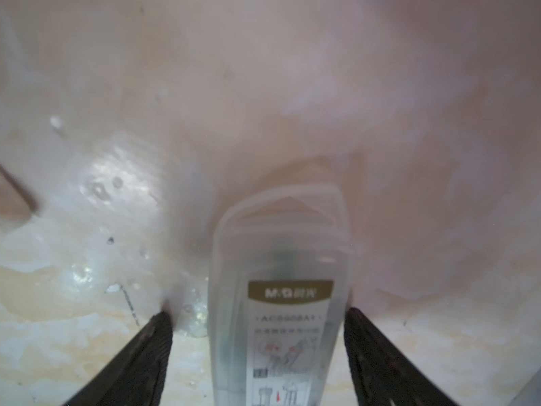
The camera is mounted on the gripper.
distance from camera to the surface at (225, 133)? 64 mm
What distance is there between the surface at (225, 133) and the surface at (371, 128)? 43 mm
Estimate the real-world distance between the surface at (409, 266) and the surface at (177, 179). 90 mm
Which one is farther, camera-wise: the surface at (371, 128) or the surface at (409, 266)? the surface at (409, 266)
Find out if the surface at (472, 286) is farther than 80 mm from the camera yes
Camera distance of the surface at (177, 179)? 69 mm
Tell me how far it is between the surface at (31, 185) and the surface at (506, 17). 138 mm
